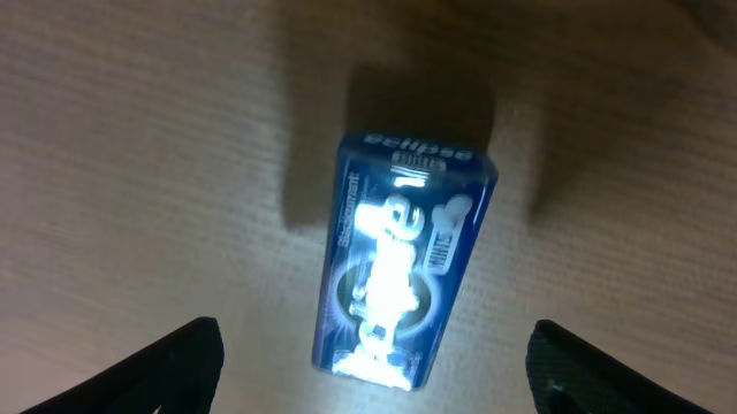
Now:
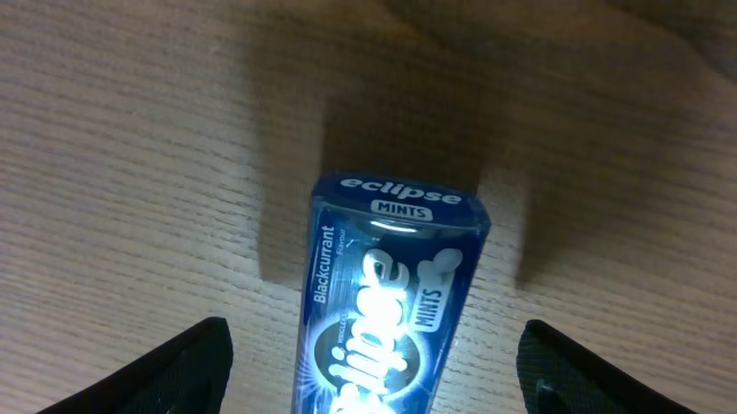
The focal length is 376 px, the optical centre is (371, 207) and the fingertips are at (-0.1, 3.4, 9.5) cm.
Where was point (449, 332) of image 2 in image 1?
[458, 275]
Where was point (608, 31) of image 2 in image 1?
[613, 3]
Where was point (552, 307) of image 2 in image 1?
[558, 252]
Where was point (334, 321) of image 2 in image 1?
[355, 263]
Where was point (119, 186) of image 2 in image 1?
[159, 144]
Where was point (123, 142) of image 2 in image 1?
[164, 101]
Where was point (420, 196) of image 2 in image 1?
[435, 152]
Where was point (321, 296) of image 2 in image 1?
[345, 240]
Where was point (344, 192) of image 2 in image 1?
[367, 146]
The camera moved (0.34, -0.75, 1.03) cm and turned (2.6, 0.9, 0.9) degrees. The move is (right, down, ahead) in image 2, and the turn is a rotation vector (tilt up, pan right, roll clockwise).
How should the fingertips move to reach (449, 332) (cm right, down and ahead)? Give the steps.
Match in image 1: (458, 275)
Lens distortion: small
Without the rotation = (458, 275) rotated by (-2.6, -0.9, -0.9) degrees = (454, 291)
Shift in y = 291 - 332 = -41 px
Pixels from centre = 291 - 207 = 84 px
Depth = (focal length * move down - pixels from centre * move ahead) / shift = (376 * (-0.75) - 84 * 1.03) / (-41) = (-282 - 86.52) / (-41) = -368.52 / (-41) = 9.0 cm
Right of the camera = (x - centre x) * depth / focal length = (449 - 371) * 9.0 / 376 = 1.9 cm
Down from the camera = (y - centre y) * depth / focal length = (332 - 207) * 9.0 / 376 = 3.0 cm
Offset = (right, down, depth) - fingertips = (1.9, 3.0, 9.0) - (-0.1, 3.4, 9.5) = (2.0, -0.4, -0.5) cm
If I closed now, would that point be between the fingertips? yes
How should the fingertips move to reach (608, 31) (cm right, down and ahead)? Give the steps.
Match in image 1: (613, 3)
Lens distortion: small
Without the rotation = (613, 3) rotated by (-2.6, -0.9, -0.9) degrees = (596, 23)
Shift in x = 596 - 608 = -12 px
Pixels from centre = 596 - 371 = 225 px
Depth = (focal length * move right - pixels from centre * move ahead) / shift = (376 * 0.34 - 225 * 1.03) / (-12) = (127.84 - 231.75) / (-12) = -103.91 / (-12) = 8.7 cm
Right of the camera = (x - centre x) * depth / focal length = (608 - 371) * 8.7 / 376 = 5.5 cm
Down from the camera = (y - centre y) * depth / focal length = (31 - 207) * 8.7 / 376 = -4.1 cm
Offset = (right, down, depth) - fingertips = (5.5, -4.1, 8.7) - (-0.1, 3.4, 9.5) = (5.6, -7.5, -0.8) cm
If I closed now, would that point be between the fingertips? no
